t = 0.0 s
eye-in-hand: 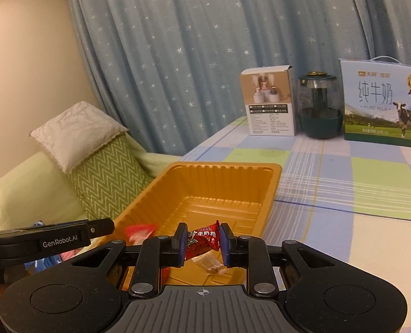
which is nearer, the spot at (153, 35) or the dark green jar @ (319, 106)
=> the dark green jar @ (319, 106)
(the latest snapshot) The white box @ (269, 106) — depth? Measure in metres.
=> approximately 0.517 m
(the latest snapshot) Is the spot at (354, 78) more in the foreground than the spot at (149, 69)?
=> yes
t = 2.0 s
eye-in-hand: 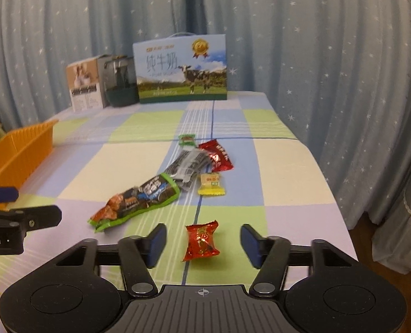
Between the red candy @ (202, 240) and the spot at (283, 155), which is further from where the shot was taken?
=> the spot at (283, 155)
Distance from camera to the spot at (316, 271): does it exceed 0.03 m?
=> yes
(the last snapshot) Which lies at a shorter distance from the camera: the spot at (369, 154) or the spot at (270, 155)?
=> the spot at (270, 155)
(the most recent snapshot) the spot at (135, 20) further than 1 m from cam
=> no
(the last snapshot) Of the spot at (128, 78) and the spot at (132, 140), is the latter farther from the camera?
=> no
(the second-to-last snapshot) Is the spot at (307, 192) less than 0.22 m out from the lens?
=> no
